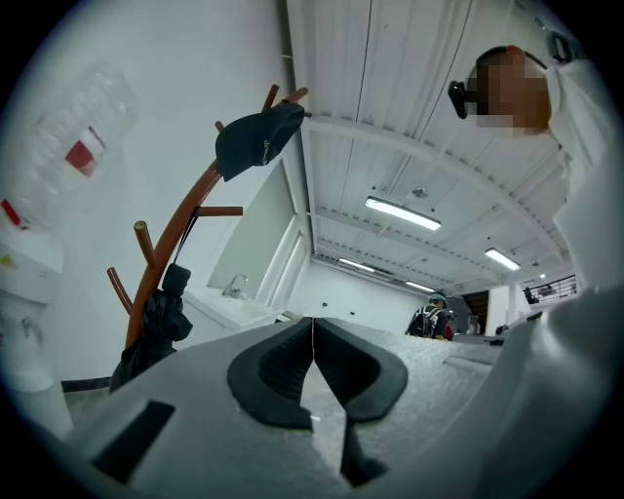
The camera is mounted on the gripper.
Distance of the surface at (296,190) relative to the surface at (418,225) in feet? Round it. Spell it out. Eight feet
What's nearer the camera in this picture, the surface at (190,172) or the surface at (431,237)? The surface at (190,172)
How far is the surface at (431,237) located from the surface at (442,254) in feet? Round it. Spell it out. Two feet
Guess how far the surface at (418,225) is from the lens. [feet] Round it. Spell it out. Eight feet
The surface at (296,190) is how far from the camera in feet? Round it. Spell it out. Eight feet
